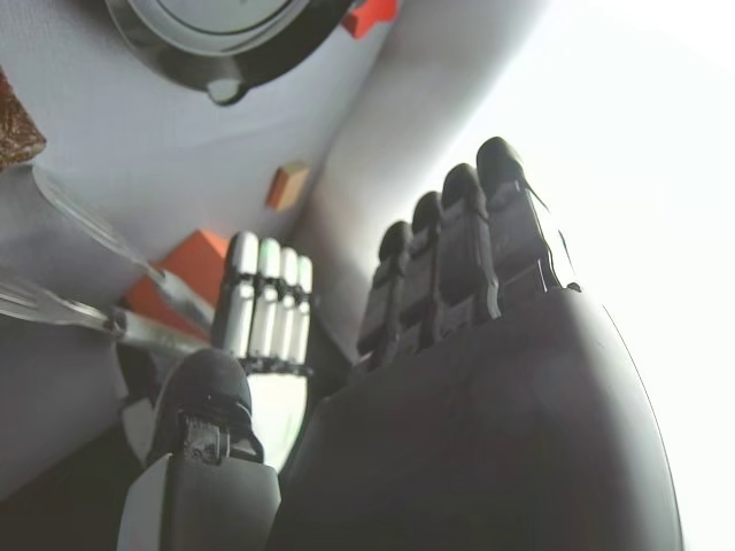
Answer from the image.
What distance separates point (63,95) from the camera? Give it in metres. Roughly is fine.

0.19

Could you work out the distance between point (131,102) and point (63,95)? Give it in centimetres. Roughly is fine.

4

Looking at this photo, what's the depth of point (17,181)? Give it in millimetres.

203

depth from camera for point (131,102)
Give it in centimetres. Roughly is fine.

22

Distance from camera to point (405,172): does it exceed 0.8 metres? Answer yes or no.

No.

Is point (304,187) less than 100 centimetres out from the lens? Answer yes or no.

Yes.

